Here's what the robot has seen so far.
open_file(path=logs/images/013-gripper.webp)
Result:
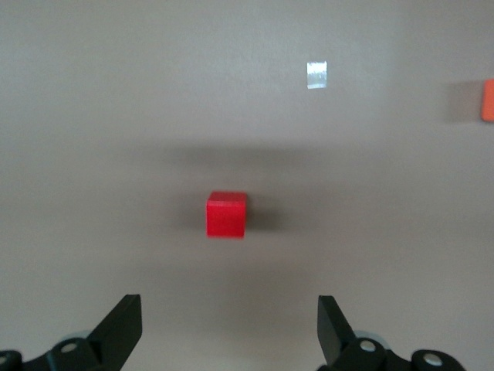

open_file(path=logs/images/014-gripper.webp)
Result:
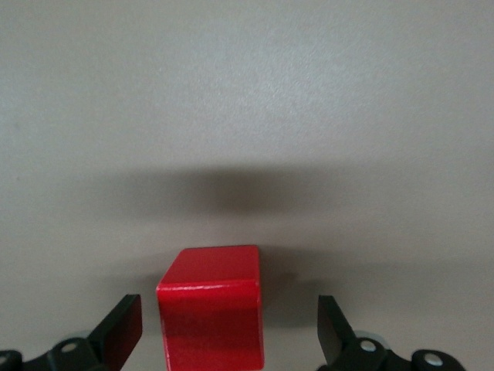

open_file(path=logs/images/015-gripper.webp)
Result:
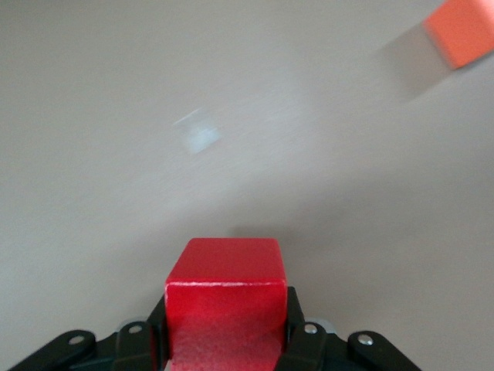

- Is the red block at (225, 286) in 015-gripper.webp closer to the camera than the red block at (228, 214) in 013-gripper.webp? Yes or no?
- Yes
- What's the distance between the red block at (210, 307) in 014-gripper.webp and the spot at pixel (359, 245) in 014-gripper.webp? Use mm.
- Approximately 91 mm
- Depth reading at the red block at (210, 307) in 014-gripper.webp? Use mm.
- Approximately 127 mm
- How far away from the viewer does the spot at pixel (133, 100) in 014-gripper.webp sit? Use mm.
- Approximately 158 mm
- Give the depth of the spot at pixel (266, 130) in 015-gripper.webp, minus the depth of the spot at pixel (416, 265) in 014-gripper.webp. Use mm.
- 65 mm
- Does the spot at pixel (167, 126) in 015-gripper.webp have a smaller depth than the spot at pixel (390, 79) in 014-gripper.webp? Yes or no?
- No
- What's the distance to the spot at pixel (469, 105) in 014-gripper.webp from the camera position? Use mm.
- Approximately 155 mm
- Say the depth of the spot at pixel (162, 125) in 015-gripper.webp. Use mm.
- Approximately 232 mm
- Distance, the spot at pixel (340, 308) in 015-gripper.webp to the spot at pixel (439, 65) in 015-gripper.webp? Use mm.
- Approximately 211 mm
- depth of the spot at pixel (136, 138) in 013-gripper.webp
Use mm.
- Approximately 393 mm
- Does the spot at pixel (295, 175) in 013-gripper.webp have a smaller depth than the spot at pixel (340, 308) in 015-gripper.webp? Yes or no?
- No
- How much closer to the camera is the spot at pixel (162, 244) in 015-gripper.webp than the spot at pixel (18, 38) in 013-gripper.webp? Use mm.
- 136 mm
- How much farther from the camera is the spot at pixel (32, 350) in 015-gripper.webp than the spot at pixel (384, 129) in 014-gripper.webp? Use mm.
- 67 mm
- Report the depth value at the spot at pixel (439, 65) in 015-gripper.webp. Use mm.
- Approximately 241 mm
